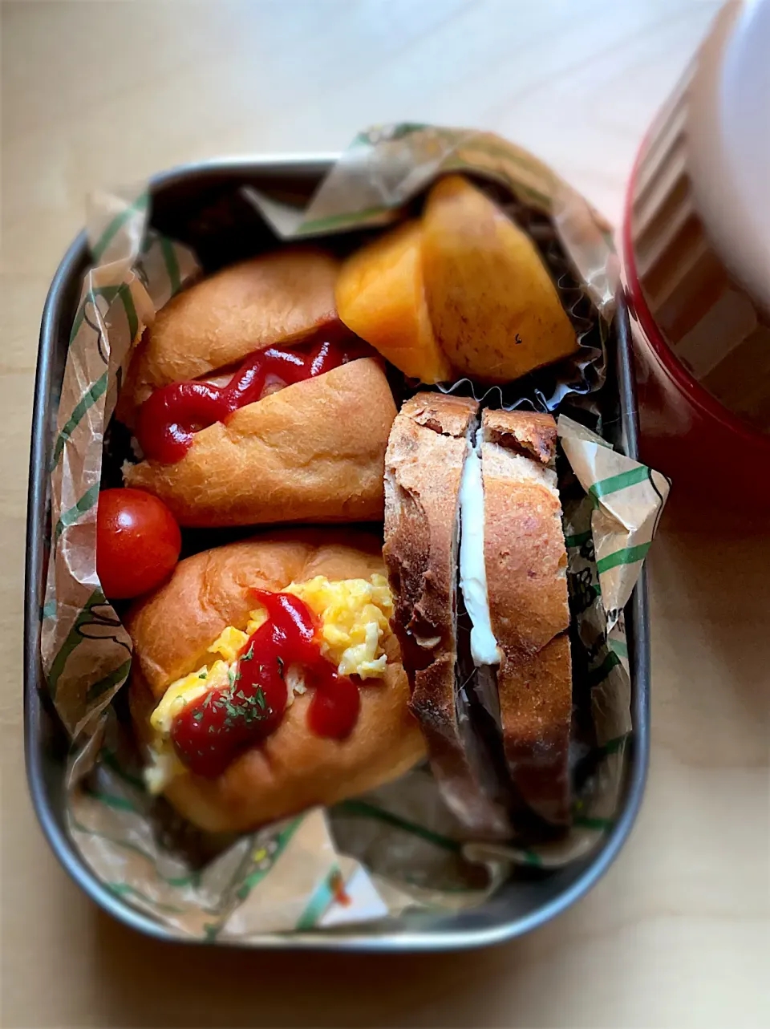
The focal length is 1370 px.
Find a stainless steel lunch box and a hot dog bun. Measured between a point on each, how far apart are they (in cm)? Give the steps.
Stainless steel lunch box: pixel (43, 723), depth ≈ 29.0 cm
Hot dog bun: pixel (293, 744), depth ≈ 29.0 cm
Offset across the image ≈ 5.3 cm
Depth offset = 29.0 − 29.0 = 0.0 cm
Straight-line distance = √(offset across the image² + depth offset²) = √(5.3² + 0.0²) = 5.3 cm
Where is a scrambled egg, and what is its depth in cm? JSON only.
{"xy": [341, 646], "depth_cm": 29.2}
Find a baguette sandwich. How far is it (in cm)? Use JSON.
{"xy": [483, 606], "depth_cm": 27.9}
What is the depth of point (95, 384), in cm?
29.7
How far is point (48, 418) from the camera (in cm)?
29.6
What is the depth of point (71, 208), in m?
0.347
